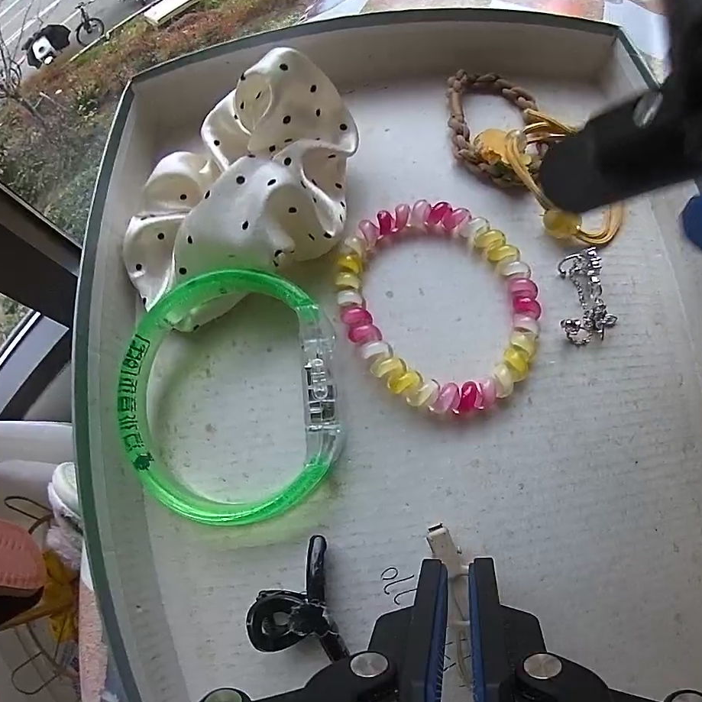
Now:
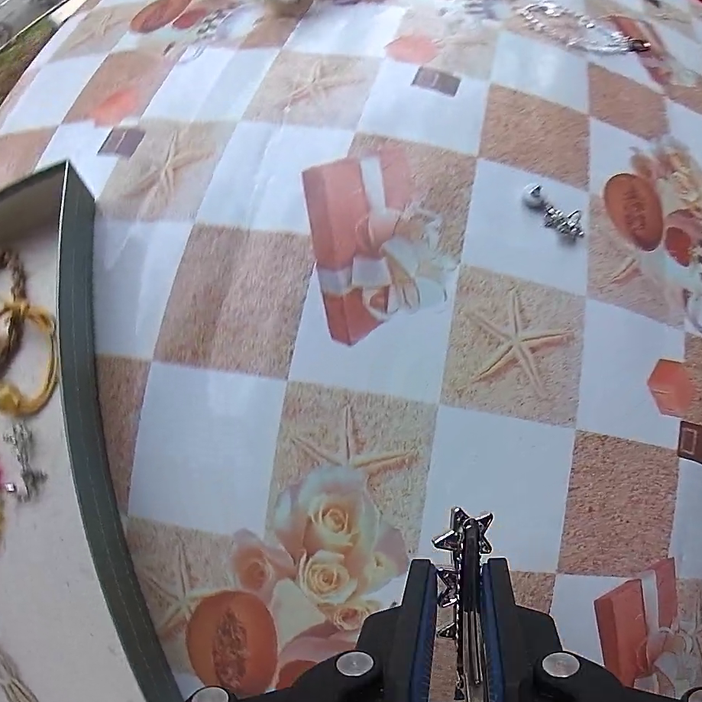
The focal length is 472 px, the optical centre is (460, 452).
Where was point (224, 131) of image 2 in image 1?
hidden
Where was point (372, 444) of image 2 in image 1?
out of view
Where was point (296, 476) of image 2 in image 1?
out of view
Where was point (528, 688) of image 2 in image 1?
on the gripper
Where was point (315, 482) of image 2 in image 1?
out of view
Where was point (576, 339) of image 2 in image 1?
out of view
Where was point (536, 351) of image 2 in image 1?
out of view
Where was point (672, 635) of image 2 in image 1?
out of view
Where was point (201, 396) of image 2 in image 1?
out of view
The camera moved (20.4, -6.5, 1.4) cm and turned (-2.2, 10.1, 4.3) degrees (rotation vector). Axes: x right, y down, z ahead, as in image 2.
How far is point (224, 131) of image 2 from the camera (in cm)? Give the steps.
Same point in image 1: hidden, so can't triangulate
Estimated depth ≈ 17.6 cm
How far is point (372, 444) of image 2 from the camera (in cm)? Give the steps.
Same point in image 1: out of view, so can't triangulate
Estimated depth ≈ 19.0 cm
